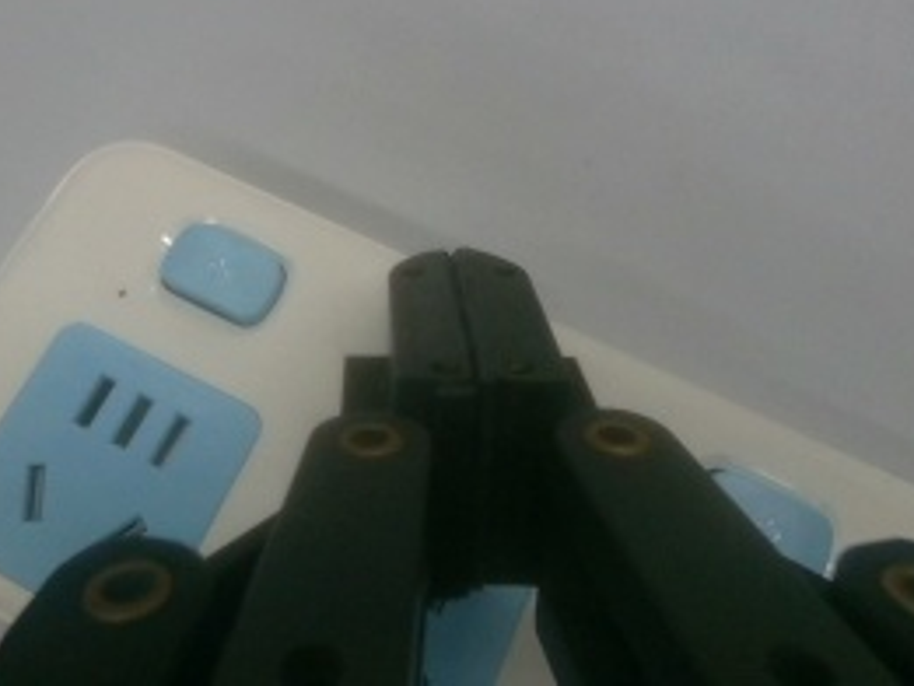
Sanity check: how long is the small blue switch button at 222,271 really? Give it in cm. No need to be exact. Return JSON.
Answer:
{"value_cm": 2}
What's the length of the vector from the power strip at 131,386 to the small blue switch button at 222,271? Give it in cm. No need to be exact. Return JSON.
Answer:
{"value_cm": 2}
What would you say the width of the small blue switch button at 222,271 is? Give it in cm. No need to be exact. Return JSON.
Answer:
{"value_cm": 1}
